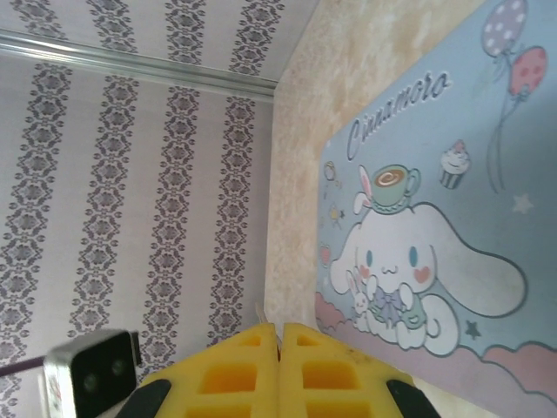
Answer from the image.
What depth would a depth sensor at the camera report for the key located at column 258, row 312?
1) 0.29 metres
2) 0.46 metres
3) 0.19 metres
4) 0.72 metres
4
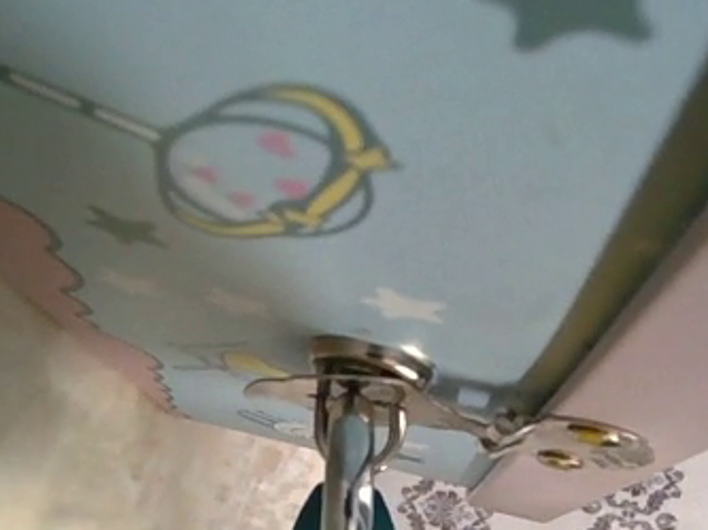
What depth would a depth sensor at the camera report for the padlock located at column 345, row 526?
1) 0.08 metres
2) 0.04 metres
3) 0.16 metres
4) 0.02 metres
1
